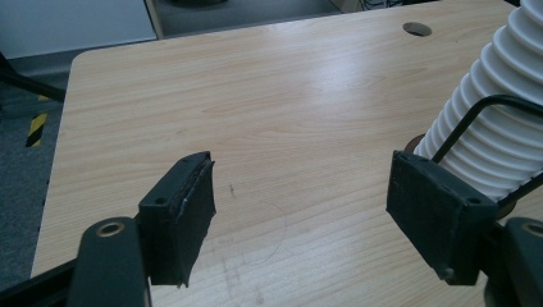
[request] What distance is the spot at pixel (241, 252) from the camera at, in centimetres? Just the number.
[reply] 23.1
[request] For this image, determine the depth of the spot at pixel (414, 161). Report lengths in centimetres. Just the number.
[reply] 8.9
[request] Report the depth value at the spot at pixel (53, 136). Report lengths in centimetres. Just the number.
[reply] 107.8
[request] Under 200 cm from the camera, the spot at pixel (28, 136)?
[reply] yes
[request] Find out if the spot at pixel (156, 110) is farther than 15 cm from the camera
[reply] yes
